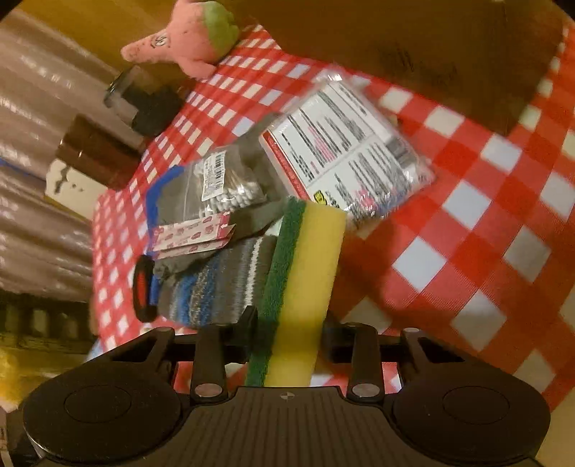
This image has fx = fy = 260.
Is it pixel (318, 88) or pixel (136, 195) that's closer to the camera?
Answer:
Pixel (318, 88).
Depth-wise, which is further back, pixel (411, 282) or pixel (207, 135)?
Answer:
Pixel (207, 135).
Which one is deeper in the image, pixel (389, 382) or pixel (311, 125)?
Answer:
Pixel (311, 125).
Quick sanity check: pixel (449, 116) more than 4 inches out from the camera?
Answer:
Yes.
